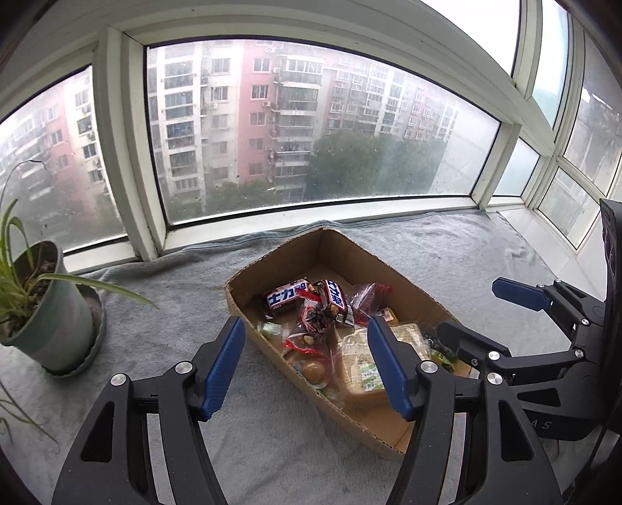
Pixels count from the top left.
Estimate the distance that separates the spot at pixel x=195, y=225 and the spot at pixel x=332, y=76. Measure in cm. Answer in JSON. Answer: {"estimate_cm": 31.3}
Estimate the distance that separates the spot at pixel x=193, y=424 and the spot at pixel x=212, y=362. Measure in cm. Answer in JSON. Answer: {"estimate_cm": 2.8}
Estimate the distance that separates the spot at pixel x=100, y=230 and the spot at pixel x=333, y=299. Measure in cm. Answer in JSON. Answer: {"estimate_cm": 37.7}
